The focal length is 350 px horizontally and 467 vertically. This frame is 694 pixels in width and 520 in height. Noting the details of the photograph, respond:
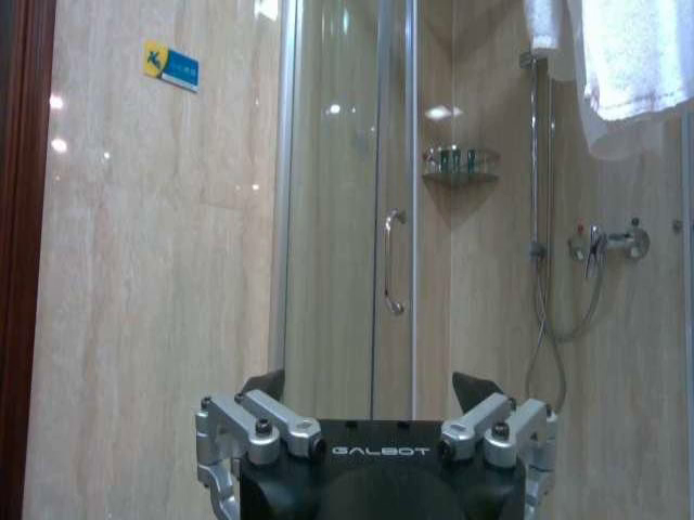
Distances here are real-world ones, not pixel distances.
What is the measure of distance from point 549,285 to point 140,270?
127.4 centimetres

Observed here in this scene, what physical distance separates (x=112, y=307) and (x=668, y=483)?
1.488m

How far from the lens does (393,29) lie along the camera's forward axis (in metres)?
0.753

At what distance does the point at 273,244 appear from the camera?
3.315 ft

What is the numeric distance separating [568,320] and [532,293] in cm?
13.4

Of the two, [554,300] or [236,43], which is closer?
[236,43]

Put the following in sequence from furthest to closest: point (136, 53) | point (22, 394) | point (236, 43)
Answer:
point (236, 43)
point (136, 53)
point (22, 394)

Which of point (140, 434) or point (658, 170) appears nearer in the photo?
point (140, 434)

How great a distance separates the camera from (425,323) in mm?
1441

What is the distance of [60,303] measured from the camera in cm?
70.8

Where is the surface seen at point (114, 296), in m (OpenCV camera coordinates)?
(-0.523, 0.058, 0.766)

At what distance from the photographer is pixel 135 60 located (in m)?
0.804

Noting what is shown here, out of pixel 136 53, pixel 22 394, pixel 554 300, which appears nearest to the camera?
pixel 22 394

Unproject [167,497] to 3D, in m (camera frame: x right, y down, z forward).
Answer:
(-0.439, 0.420, 0.824)

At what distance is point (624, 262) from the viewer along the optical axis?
3.609 feet

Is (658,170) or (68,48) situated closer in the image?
(68,48)

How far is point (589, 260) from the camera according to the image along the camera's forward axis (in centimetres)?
116.3

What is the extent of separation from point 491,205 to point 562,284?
361 millimetres

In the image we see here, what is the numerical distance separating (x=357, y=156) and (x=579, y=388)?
93.9 cm

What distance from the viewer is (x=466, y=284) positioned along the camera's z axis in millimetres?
1507

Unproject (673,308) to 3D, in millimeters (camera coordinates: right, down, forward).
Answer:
(920, 103, 1008)

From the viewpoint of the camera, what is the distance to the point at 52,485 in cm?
69.5

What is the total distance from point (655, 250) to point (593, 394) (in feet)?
1.246
